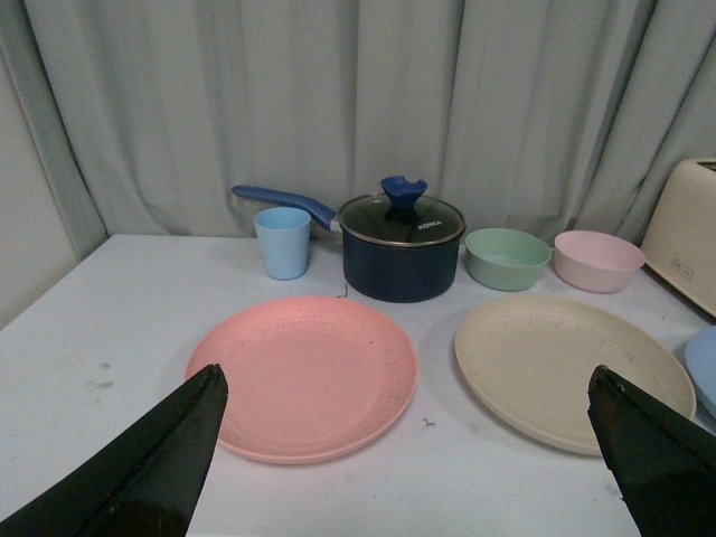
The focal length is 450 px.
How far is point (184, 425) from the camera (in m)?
0.080
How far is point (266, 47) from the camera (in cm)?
55.2
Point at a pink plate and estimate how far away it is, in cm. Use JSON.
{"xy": [319, 368], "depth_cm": 46.8}
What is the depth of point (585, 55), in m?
0.560
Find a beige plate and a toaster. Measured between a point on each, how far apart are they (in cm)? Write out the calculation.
Beige plate: pixel (530, 351), depth ~ 49.3 cm
Toaster: pixel (679, 239), depth ~ 60.2 cm
Gap across the image ~ 28.0 cm
Depth gap = 60.2 - 49.3 = 10.9 cm
Total distance = sqrt(gap across the image**2 + depth gap**2) = sqrt(28.0**2 + 10.9**2) = 30.0 cm
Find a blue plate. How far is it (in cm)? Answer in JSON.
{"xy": [702, 346], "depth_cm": 49.7}
